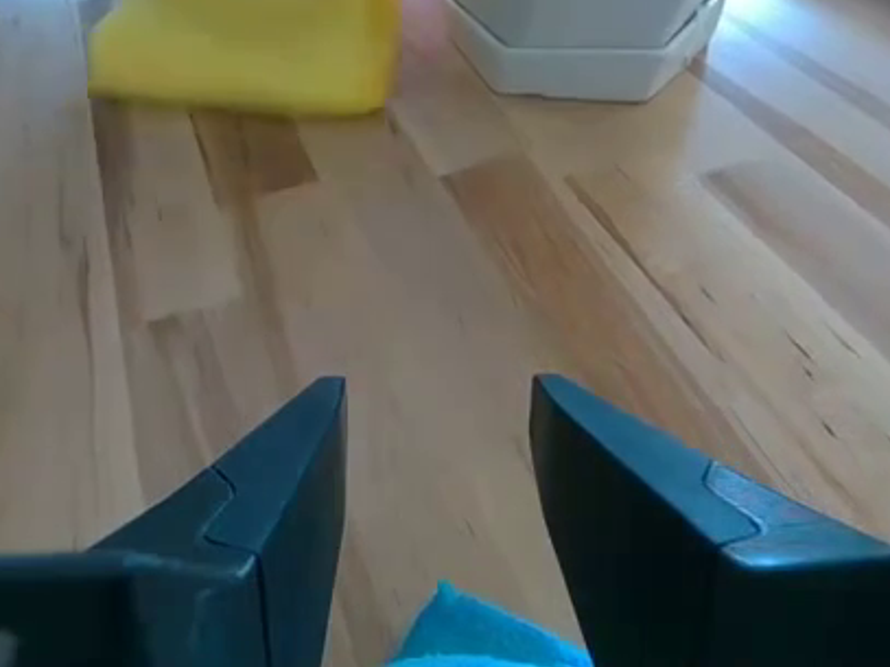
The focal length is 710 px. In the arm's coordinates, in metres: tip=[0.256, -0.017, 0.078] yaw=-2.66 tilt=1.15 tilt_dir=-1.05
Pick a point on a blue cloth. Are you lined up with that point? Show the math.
Blue cloth: pixel (466, 639)
Going straight down, the gripper lands at: (458, 593)
Offset right in the image ≈ 0.001 m
Offset up in the image ≈ -0.009 m
Image right, in the arm's axes = (cos(yaw), sin(yaw)) = (cos(-2.66), sin(-2.66)) = (-0.886, -0.463)
Image up, in the arm's axes = (-sin(yaw), cos(yaw)) = (0.463, -0.886)
Move = offset right × image right + offset up × image up = 0.001 × (-0.886, -0.463) + (-0.009) × (0.463, -0.886) = (-0.005, 0.008) m
Target = tip + move = (0.256, -0.017) + (-0.005, 0.008) = (0.251, -0.009) m
Length of the move = √((-0.005)² + 0.008²) = 0.009 m
Lined up (within 0.02 m)? 0.009 < 0.02, so yes
